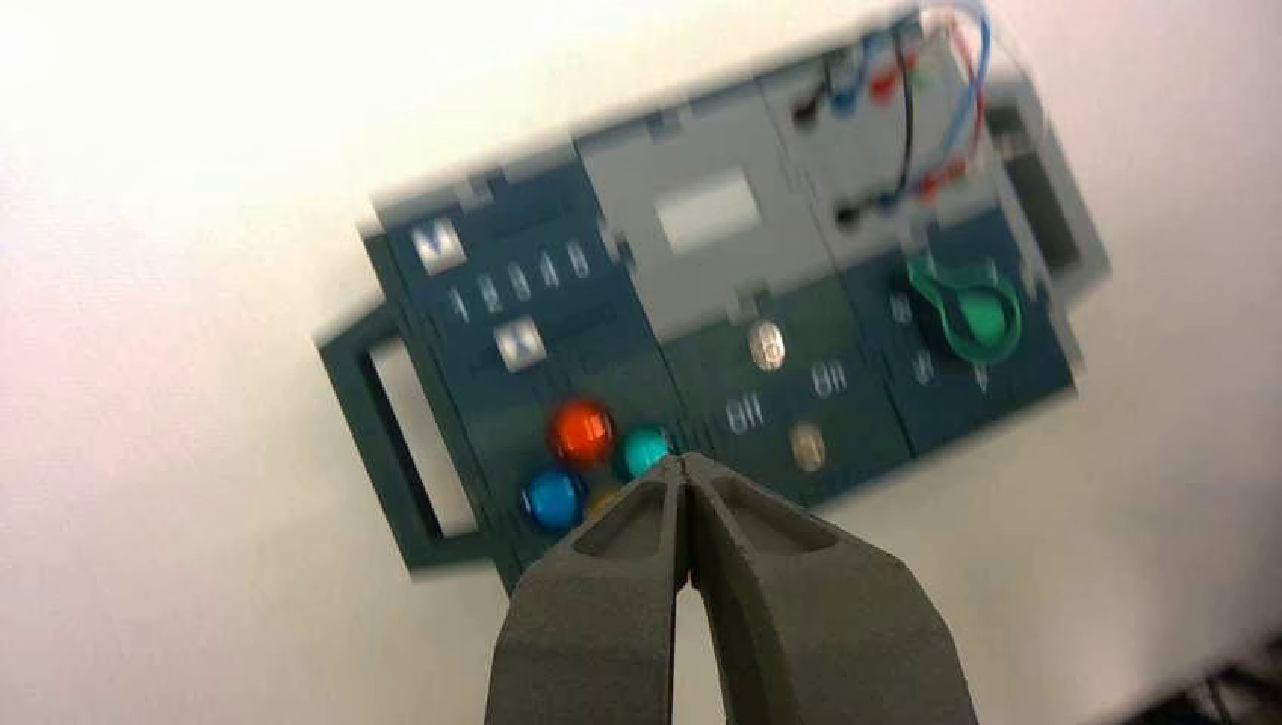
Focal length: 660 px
| object width the red button | 1.2 in |
| the red button depth estimate | 11.9 in |
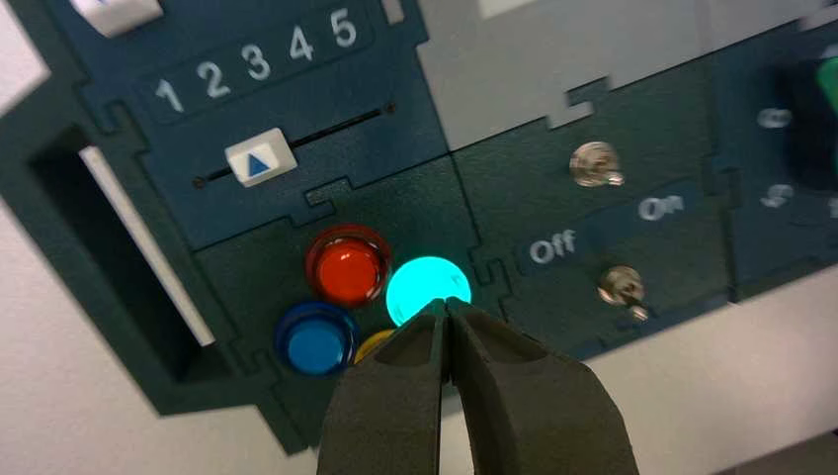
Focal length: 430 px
| the red button depth estimate | 6.0 in |
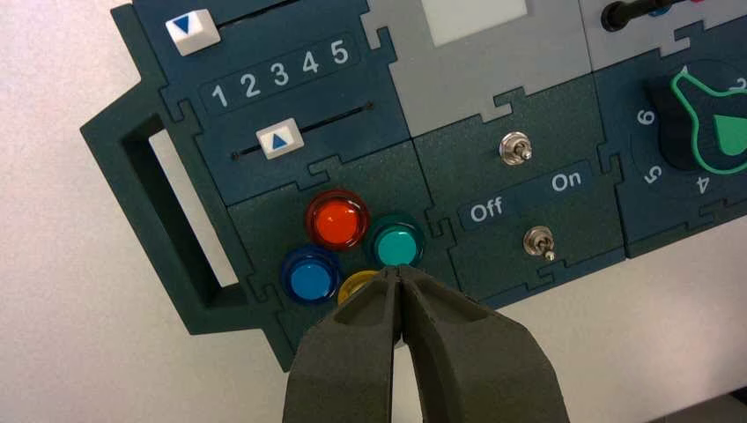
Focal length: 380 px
| the red button @ x=336, y=211 depth estimate | 7.4 in |
